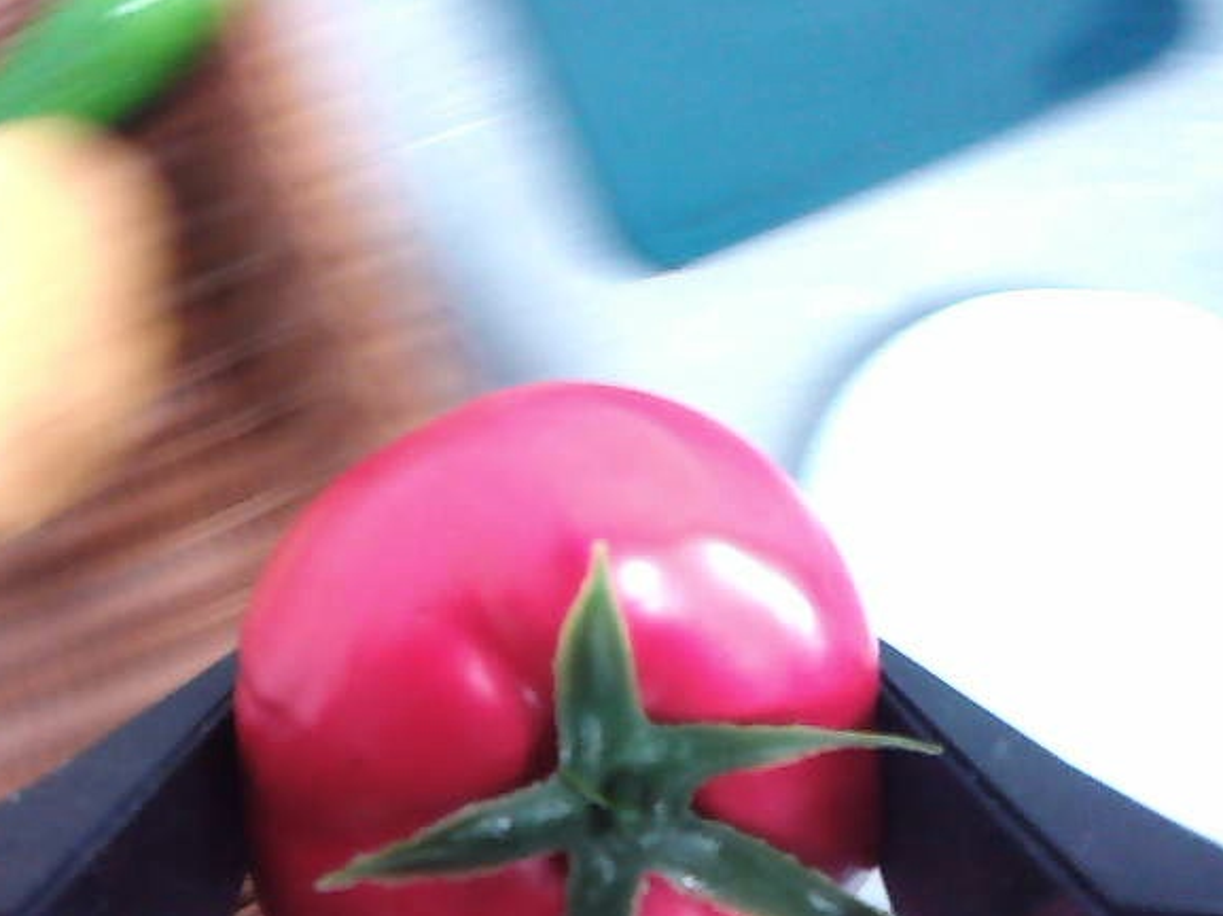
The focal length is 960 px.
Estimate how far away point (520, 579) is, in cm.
9.3
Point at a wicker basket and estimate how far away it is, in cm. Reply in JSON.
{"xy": [20, 647], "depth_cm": 25.0}
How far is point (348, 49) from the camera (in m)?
0.316
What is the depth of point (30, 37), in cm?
24.4
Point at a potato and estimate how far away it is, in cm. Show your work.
Location: (24, 244)
Opposite edges: (19, 122), (30, 525)
Size in pixels = sqrt((30 - 19)**2 + (525 - 122)**2) = 403 px
Physical size ~ 9.3 cm
Distance = focal length * physical size / size in pixels = 960 * 9.3 / 403 = 22.2 cm
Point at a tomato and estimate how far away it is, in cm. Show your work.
Location: (414, 599)
Opposite edges: (250, 830), (789, 479)
Size in pixels = sqrt((789 - 250)**2 + (830 - 479)**2) = 643 px
Physical size ~ 6.9 cm
Distance = focal length * physical size / size in pixels = 960 * 6.9 / 643 = 10.3 cm
